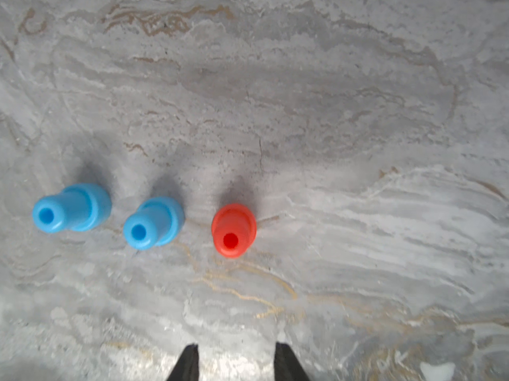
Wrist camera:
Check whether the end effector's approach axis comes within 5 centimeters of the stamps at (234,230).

yep

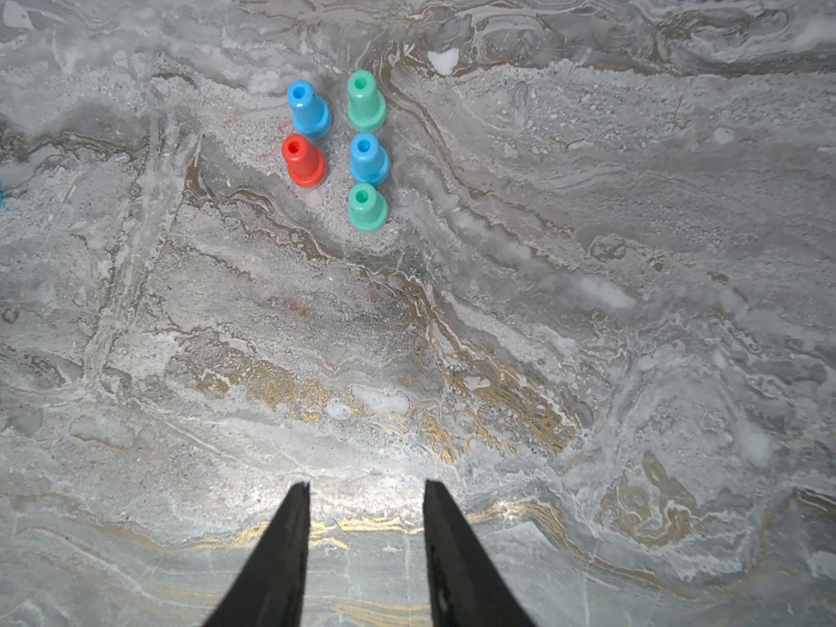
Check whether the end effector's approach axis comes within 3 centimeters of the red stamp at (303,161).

nope

